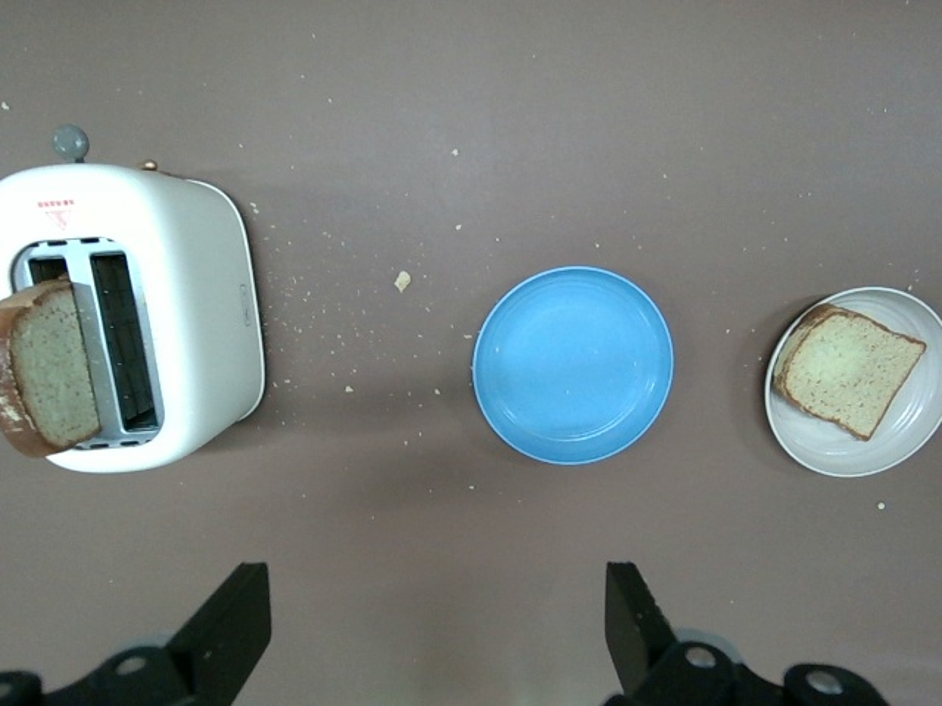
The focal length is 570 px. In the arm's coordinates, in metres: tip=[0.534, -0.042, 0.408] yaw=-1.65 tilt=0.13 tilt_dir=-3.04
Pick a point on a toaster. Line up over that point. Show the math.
Toaster: at (149, 243)
Going straight down, the gripper lands at: (455, 333)
Error right in the image ≈ -0.209 m
Error up in the image ≈ 0.096 m
Image right, in the arm's axes = (cos(yaw), sin(yaw)) = (cos(-1.65), sin(-1.65)) = (-0.079, -0.997)
Image up, in the arm's axes = (-sin(yaw), cos(yaw)) = (0.997, -0.079)
Move = error right × image right + error up × image up = -0.209 × (-0.079, -0.997) + 0.096 × (0.997, -0.079) = (0.112, 0.201) m
Target = tip + move = (0.534, -0.042) + (0.112, 0.201) = (0.646, 0.159) m
Length of the move = √(0.112² + 0.201²) = 0.230 m
Lined up already (within 0.02 m)? 0.230 ≥ 0.02, so no
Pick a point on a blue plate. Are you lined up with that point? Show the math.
Blue plate: at (574, 352)
Going straight down, the gripper lands at: (455, 333)
Error right in the image ≈ 0.120 m
Error up in the image ≈ -0.021 m
Image right, in the arm's axes = (cos(yaw), sin(yaw)) = (cos(-1.65), sin(-1.65)) = (-0.079, -0.997)
Image up, in the arm's axes = (-sin(yaw), cos(yaw)) = (0.997, -0.079)
Move = error right × image right + error up × image up = 0.120 × (-0.079, -0.997) + (-0.021) × (0.997, -0.079) = (-0.030, -0.118) m
Target = tip + move = (0.534, -0.042) + (-0.030, -0.118) = (0.504, -0.160) m
Length of the move = √((-0.030)² + (-0.118)²) = 0.122 m
Lined up (within 0.02 m)? 0.122 ≥ 0.02, so no
